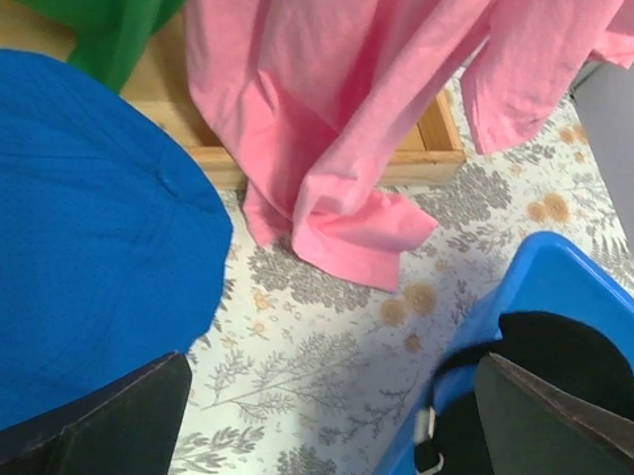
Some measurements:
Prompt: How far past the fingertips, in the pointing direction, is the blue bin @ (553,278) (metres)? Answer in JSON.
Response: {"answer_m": 0.271}

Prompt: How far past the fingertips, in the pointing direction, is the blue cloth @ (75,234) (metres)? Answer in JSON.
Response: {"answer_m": 0.077}

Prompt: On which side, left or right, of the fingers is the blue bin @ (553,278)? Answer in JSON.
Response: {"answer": "right"}

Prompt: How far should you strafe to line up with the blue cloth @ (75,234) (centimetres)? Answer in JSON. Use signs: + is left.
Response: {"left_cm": 10.9}

